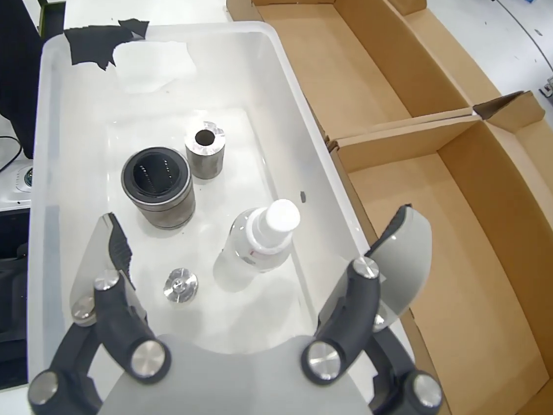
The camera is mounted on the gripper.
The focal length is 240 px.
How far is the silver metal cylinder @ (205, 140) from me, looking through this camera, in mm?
225 millimetres

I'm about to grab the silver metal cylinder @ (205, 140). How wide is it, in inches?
1.3 inches

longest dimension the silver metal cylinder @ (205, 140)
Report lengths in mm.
58 millimetres

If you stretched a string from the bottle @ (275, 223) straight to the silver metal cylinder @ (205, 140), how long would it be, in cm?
14.7 centimetres

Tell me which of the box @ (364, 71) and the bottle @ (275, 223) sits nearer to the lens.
the bottle

